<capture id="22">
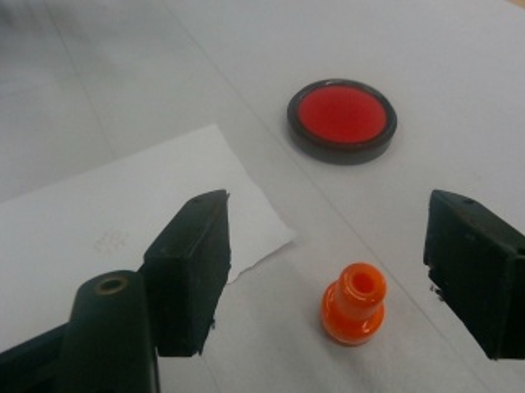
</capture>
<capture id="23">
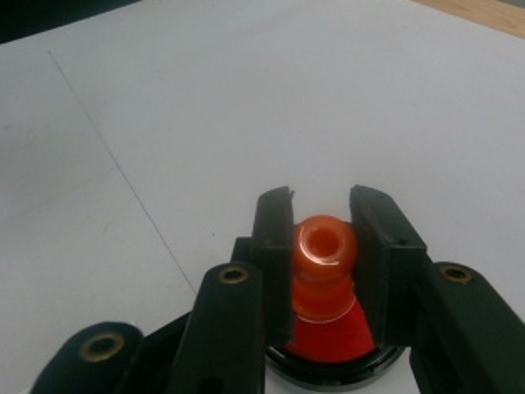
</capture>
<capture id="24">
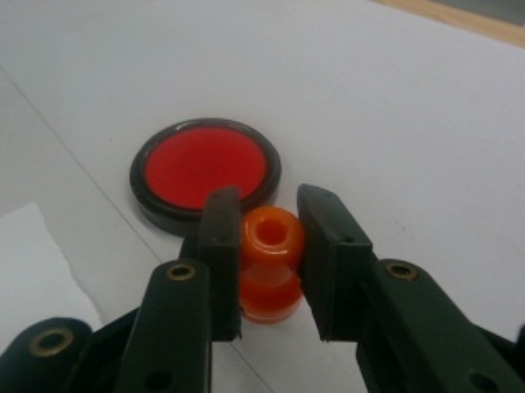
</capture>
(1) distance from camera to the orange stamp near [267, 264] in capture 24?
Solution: roughly 8.8cm
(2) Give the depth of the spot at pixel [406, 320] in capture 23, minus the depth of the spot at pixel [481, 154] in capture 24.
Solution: -12.0cm
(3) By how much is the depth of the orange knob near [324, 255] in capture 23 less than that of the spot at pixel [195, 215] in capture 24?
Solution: 5.3cm
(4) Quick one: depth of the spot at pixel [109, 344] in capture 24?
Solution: roughly 6.0cm
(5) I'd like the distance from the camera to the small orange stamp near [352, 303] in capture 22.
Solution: roughly 12.8cm
